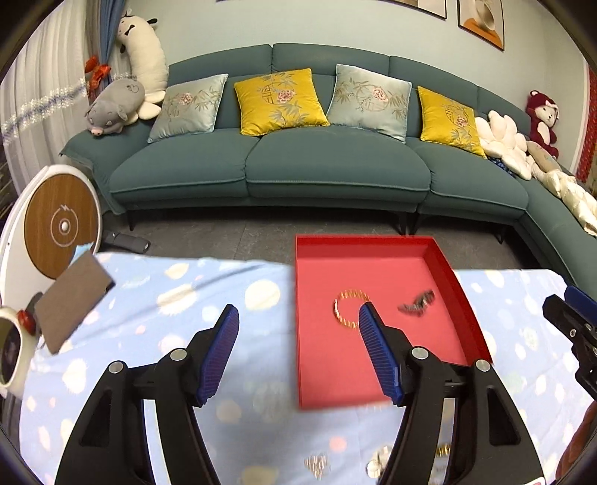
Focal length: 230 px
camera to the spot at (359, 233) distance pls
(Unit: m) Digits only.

1.030

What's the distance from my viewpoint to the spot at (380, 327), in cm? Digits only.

9.0

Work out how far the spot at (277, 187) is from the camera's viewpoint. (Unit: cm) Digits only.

78.5

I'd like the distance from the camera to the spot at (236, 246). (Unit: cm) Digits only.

96.1

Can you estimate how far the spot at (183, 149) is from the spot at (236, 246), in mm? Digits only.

486

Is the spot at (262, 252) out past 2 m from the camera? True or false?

false

